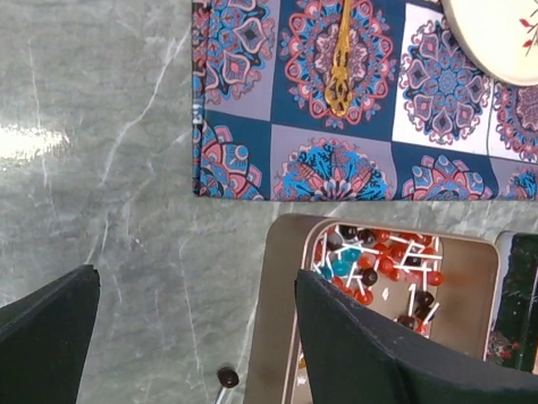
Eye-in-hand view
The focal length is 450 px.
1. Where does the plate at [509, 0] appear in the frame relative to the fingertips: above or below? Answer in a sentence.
The plate at [509, 0] appears above the fingertips in the frame.
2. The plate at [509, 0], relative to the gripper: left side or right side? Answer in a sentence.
I'm going with right.
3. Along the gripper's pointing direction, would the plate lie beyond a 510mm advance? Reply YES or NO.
NO.
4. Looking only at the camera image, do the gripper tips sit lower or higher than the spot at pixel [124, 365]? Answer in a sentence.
The gripper tips are higher in the camera image.
